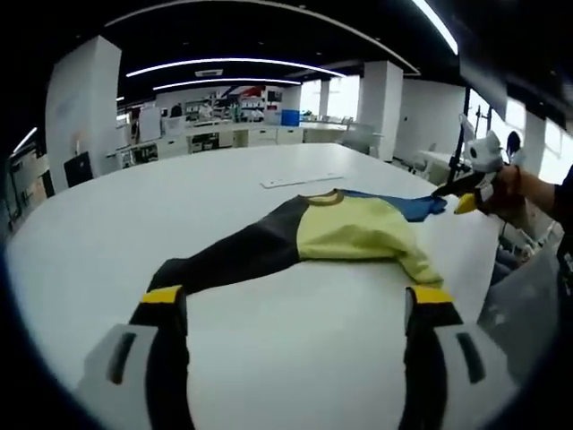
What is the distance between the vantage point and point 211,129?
2286mm

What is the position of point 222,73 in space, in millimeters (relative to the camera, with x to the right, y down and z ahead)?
(-2464, -4714, 4925)

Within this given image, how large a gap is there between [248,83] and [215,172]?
7144 millimetres

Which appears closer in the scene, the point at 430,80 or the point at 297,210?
the point at 297,210

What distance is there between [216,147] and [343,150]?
4169 millimetres

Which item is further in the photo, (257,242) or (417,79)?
(417,79)

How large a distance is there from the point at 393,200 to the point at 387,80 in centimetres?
447.9

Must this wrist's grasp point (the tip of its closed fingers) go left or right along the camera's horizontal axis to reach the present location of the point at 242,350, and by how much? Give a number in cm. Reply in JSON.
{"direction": "left", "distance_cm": 5.4}

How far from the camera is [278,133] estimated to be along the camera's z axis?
7.865 feet

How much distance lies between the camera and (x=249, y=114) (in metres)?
5.253

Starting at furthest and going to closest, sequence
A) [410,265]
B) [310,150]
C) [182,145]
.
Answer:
[182,145], [310,150], [410,265]

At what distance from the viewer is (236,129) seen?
7.296 feet

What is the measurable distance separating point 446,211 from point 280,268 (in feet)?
1.851

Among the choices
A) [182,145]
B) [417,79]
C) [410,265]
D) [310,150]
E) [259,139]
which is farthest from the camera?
[417,79]

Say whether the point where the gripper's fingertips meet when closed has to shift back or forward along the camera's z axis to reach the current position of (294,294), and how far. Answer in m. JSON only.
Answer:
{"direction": "forward", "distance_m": 0.111}

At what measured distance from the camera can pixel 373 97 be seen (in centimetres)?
370.4

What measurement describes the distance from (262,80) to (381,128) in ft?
15.625

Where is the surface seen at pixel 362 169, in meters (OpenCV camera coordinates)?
(0.294, -0.176, 0.765)

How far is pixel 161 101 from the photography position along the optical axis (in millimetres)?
4742

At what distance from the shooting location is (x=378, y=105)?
3.674 m

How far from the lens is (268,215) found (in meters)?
0.391

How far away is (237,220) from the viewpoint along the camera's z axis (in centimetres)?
38.1

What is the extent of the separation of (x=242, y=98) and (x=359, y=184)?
21.173 ft

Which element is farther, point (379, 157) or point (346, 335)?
point (379, 157)

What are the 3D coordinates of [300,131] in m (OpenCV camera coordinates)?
(0.093, -1.125, 2.521)

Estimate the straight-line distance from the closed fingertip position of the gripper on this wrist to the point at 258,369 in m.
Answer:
0.119

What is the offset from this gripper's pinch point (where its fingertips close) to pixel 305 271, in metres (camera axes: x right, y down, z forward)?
(0.020, 0.041, 0.149)
